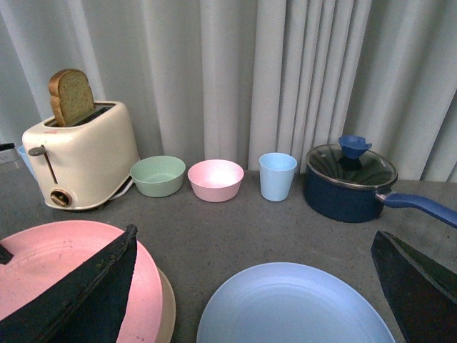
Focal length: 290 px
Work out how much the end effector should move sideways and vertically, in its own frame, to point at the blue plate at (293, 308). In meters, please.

Right: 0.076 m, down: 0.267 m

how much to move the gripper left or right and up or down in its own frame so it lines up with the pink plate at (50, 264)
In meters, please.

Left: 0.247 m, down: 0.223 m

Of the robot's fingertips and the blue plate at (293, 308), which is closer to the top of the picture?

The robot's fingertips

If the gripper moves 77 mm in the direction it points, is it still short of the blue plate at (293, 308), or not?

Yes

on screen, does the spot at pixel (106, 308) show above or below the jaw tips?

Below

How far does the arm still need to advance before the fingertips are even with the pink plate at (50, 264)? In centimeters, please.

18.9 cm

